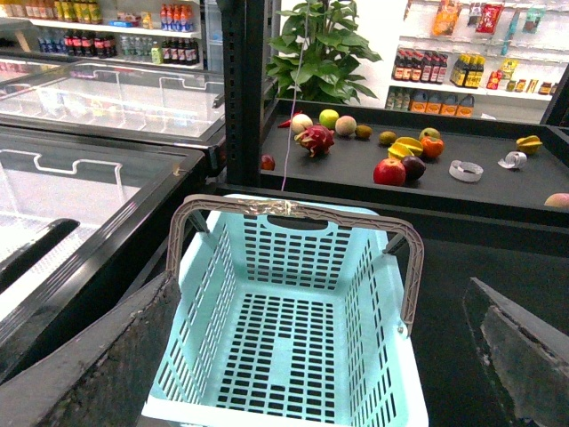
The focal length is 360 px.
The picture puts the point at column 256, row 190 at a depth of 905 millimeters.
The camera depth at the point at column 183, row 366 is 443 millimeters.
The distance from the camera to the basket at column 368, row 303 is 537 millimeters.
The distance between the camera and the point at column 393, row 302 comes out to 442 millimeters.
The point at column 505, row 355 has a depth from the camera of 83 millimeters.
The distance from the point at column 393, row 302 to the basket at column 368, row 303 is 98 millimeters.
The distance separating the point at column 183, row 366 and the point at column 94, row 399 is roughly 416 millimeters.
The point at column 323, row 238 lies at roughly 652 millimeters from the camera.
